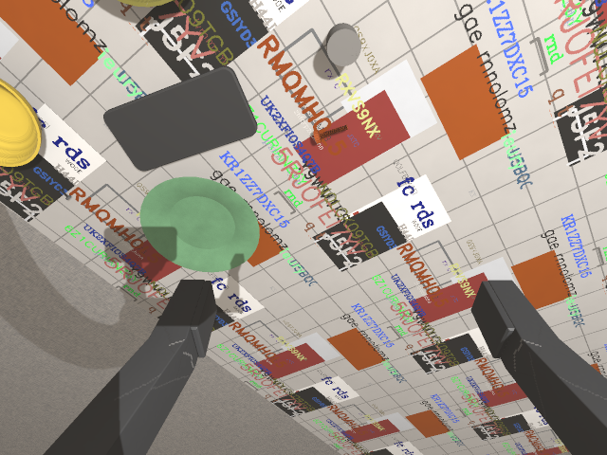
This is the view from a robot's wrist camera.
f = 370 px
### distance camera the bolt at (x=327, y=133)
Give it in millimeters.
I'd estimate 403 mm.

### Is the cylinder at (x=343, y=45) less than 200 mm from the camera? Reply YES or NO.
NO.

### Distance, the plate at (x=199, y=224) to the bolt at (x=327, y=133), in millimeters?
Around 208 mm, point to point.

### What's the range from the camera to the point at (x=4, y=250), in millimeters?
I'd say 1375 mm.

### Need depth of the point at (x=327, y=428) from the camera. Give it in millimeters.
I'd estimate 816 mm.

### In this image, which is closer: the phone at (x=183, y=119) or the plate at (x=199, y=224)?
Pretty sure it's the phone.

